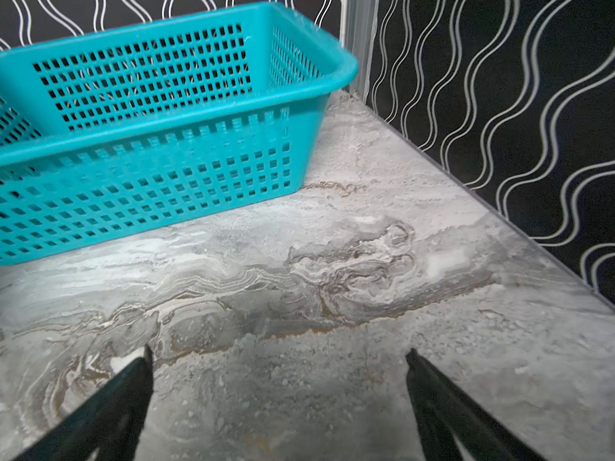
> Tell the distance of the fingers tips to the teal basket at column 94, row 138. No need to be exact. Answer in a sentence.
The teal basket at column 94, row 138 sits 15 centimetres from the gripper's fingertips.
